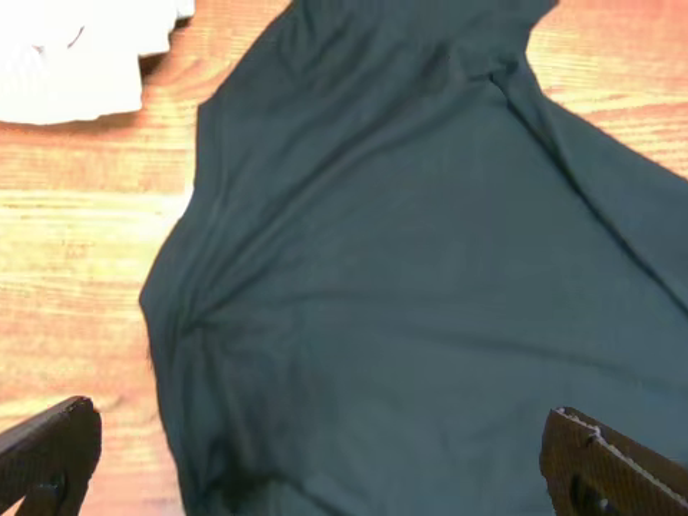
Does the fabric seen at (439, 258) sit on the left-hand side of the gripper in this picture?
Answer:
no
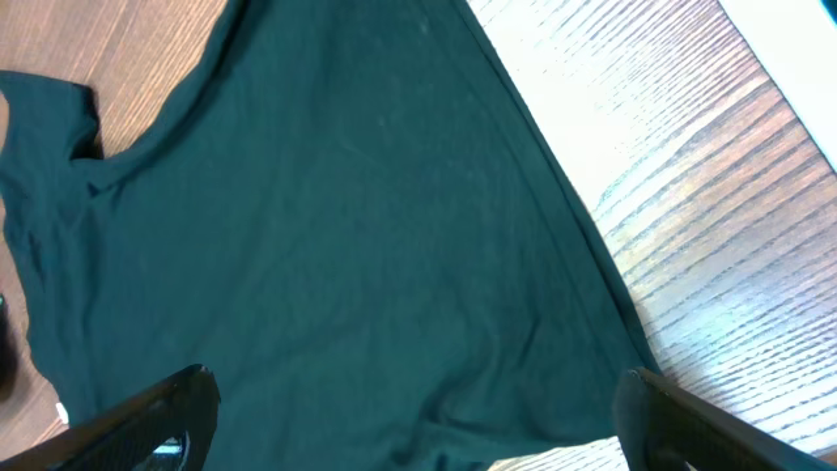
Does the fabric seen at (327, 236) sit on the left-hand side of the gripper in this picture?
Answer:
yes
